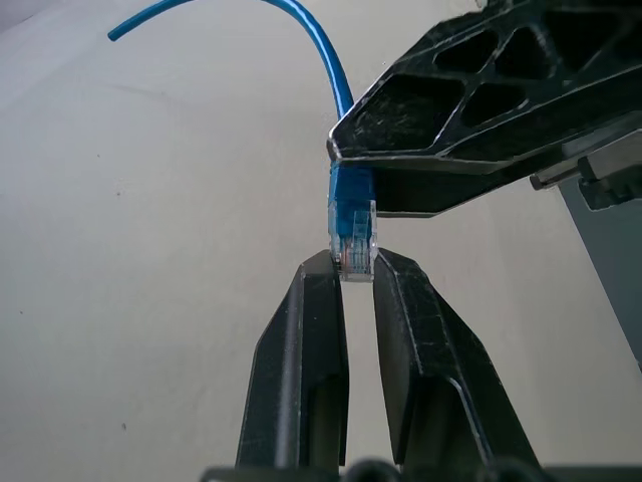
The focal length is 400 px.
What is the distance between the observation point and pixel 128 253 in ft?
0.566

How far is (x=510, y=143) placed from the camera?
7.1 centimetres

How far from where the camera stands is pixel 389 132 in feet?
0.271

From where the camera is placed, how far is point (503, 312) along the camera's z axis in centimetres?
17.0

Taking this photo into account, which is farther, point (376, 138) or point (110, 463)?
point (110, 463)

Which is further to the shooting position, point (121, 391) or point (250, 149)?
point (250, 149)

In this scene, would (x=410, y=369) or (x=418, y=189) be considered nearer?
(x=410, y=369)

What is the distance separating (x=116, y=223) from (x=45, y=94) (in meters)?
0.126

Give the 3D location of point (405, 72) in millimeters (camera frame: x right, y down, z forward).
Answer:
(17, -34, 79)

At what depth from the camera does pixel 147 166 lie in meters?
0.209

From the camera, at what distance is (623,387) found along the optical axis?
0.150m

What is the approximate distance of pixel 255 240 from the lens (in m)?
0.185

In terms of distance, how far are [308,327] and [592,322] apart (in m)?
0.159

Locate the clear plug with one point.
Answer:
(354, 242)

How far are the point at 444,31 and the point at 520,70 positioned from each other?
1.7 cm

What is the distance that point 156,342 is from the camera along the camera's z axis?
148mm

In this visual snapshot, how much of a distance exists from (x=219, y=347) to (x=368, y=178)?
3.77 inches

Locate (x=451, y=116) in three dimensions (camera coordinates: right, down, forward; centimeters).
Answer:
(2.6, -2.5, 7.7)
